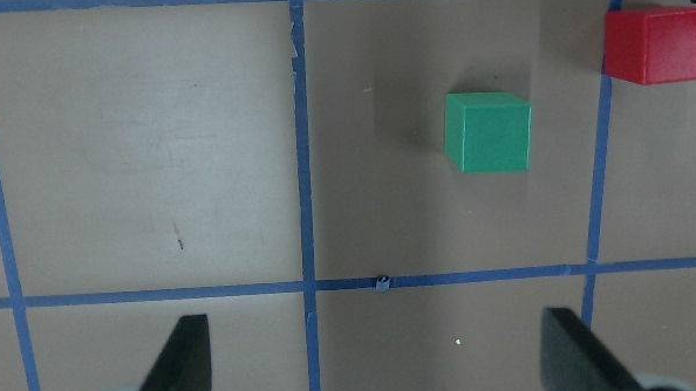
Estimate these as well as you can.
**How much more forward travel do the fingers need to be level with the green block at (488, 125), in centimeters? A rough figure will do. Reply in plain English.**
Along where the gripper points, the separation between its tips and the green block at (488, 125) is 23cm.

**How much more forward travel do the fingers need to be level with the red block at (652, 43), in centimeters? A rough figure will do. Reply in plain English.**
Along where the gripper points, the separation between its tips and the red block at (652, 43) is 22cm.

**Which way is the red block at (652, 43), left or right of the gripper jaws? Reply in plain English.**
To center on the red block at (652, 43), the arm must translate right.

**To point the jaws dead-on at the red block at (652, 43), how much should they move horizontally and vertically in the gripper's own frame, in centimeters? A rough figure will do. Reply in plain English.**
The sideways and vertical offset from the gripper's axis to the red block at (652, 43) is 21cm right and 9cm up.

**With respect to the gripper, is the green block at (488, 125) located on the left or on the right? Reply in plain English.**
The green block at (488, 125) is positioned to the gripper's right.

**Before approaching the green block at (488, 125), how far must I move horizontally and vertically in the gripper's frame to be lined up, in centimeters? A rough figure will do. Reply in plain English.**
In the gripper frame, pointing the fingers straight at the green block at (488, 125) calls for a shift of 10cm right and 4cm up.

